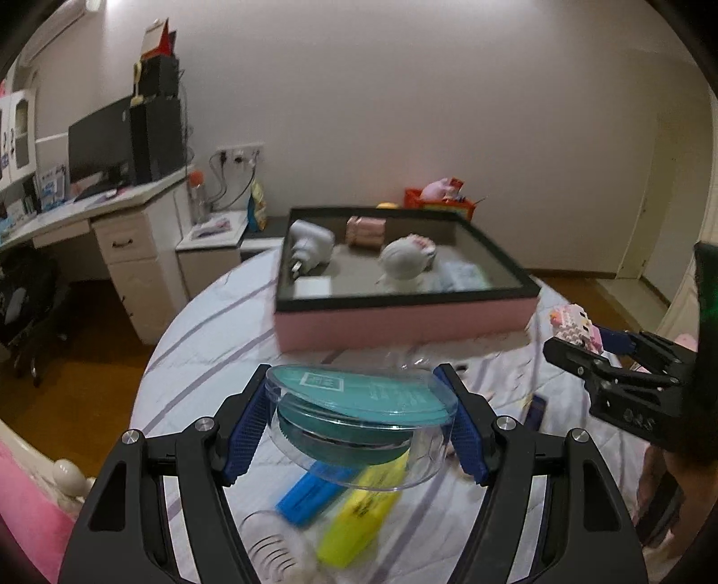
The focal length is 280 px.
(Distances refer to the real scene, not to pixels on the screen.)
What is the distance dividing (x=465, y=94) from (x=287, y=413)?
5.286 ft

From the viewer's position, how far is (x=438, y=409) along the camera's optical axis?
0.080m

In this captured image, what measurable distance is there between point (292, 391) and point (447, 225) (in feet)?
1.392

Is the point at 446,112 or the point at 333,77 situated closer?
the point at 333,77

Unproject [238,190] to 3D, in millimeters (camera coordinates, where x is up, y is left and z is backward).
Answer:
(529, 571, -1241)

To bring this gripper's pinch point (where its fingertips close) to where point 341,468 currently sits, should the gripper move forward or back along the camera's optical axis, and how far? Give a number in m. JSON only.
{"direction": "back", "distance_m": 0.055}

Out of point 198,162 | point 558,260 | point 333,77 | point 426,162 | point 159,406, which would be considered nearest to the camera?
point 159,406

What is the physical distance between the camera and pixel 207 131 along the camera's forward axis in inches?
41.16

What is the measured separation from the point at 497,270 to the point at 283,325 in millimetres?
279

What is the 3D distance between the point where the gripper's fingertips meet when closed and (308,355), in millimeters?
121

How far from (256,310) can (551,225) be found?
2.141m

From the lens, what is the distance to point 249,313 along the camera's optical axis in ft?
0.922

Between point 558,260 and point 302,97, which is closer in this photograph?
point 302,97

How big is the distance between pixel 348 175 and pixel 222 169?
2.106 feet

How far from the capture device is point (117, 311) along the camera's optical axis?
125.5 cm

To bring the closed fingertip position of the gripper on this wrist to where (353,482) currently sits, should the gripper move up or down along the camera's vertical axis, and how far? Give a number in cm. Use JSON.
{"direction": "down", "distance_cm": 2.5}

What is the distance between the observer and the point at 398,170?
131.7cm

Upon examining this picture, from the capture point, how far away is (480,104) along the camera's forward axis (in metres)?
1.120

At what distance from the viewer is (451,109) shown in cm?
113.6

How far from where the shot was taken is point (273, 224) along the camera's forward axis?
1276mm

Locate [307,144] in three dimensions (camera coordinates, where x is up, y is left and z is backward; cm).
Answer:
(72.6, 21.6, -118.2)

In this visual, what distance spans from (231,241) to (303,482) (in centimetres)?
106.7

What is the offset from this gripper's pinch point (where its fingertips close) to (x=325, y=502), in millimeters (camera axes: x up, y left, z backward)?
(-90, 16, -3)

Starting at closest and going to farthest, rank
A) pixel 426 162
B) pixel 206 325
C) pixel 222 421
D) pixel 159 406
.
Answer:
pixel 222 421
pixel 159 406
pixel 206 325
pixel 426 162

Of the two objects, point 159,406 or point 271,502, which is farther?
point 159,406

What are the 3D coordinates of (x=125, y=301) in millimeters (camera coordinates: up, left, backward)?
(-24, 1006, -921)

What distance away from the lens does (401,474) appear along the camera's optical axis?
74 mm
